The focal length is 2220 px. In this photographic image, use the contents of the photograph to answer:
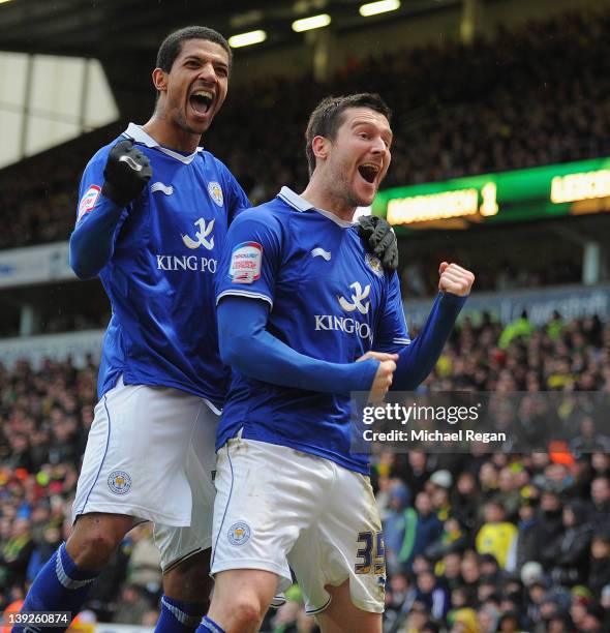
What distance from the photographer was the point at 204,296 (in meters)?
7.32

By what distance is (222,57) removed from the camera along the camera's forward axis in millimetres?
7496

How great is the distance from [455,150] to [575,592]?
813 inches

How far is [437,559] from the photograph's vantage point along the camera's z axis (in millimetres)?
18236

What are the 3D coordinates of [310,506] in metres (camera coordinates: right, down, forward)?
(0.02, 0.56, 6.58)

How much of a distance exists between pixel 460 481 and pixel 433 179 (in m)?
16.1

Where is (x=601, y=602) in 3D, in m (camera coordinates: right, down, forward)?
(2.14, 2.07, 16.05)

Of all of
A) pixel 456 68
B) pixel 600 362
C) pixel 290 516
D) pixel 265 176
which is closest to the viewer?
pixel 290 516

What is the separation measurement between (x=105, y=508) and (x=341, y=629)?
819mm

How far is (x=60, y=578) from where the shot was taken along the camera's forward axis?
22.7 feet

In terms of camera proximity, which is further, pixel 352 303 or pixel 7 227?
pixel 7 227

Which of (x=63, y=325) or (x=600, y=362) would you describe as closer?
(x=600, y=362)

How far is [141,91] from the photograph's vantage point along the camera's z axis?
26.2 m

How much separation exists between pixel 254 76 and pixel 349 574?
38.3 metres

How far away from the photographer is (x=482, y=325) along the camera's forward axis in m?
29.3

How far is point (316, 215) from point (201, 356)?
66 centimetres

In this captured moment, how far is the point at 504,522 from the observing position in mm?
18161

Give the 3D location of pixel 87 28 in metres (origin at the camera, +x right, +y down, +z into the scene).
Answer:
(-3.95, -5.22, 40.25)

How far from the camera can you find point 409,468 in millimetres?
20558

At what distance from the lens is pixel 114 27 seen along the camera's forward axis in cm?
3944

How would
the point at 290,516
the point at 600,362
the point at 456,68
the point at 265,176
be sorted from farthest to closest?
the point at 456,68 > the point at 265,176 > the point at 600,362 > the point at 290,516

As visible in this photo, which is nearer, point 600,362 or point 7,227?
point 600,362

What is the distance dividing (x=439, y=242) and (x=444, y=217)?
63cm
